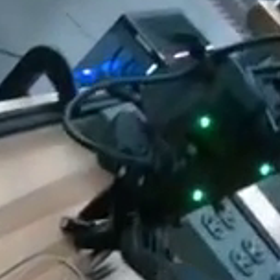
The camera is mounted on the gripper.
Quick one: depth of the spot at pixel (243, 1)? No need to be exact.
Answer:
About 515 cm
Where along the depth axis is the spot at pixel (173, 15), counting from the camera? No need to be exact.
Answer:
About 222 cm
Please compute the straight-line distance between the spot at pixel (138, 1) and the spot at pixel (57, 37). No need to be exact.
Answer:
About 105 cm
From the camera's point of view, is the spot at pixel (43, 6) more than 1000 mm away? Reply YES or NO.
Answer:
YES
